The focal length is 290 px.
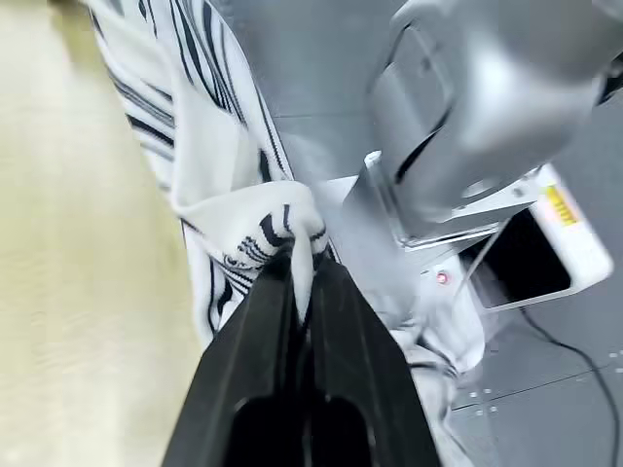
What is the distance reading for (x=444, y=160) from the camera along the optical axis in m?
0.17

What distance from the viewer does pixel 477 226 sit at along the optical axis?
0.29 meters

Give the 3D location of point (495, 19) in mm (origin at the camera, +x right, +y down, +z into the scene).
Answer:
(80, -101, 128)

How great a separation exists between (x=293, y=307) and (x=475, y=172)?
154 mm

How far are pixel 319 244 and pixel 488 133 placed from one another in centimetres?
12.3

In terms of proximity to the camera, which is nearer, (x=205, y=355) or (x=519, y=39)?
(x=205, y=355)

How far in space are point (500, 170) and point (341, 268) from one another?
0.15m

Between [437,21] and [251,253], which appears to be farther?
[437,21]

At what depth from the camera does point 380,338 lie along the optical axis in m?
0.06

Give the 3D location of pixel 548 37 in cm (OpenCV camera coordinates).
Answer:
(9.7, -8.8, 12.0)

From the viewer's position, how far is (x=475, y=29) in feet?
0.43

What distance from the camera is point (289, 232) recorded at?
73 millimetres

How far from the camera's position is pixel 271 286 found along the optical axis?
69 millimetres

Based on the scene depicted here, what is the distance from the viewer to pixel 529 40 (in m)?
0.12

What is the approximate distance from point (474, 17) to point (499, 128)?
5.0 cm

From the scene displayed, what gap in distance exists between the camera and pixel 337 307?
0.06m

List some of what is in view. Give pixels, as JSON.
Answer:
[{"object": "T-shirt", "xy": [235, 185]}, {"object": "silver arm casing", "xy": [487, 108]}]
